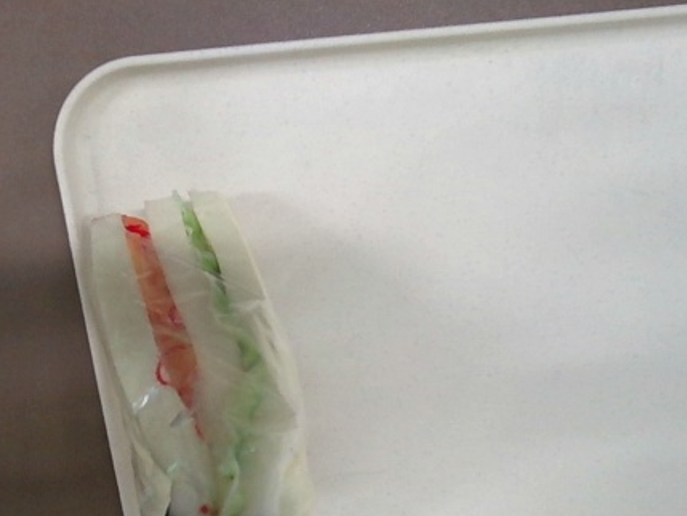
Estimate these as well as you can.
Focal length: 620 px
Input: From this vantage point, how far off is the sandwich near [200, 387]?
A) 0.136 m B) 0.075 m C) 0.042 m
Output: A
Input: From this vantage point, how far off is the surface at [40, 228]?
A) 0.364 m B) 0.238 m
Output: B
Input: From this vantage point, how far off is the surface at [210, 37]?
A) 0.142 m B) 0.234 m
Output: B
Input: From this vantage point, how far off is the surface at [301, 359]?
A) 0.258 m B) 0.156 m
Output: A
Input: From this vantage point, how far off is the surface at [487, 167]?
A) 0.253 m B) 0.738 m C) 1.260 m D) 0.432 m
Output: A
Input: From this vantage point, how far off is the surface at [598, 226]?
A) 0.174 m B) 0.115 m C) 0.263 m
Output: C
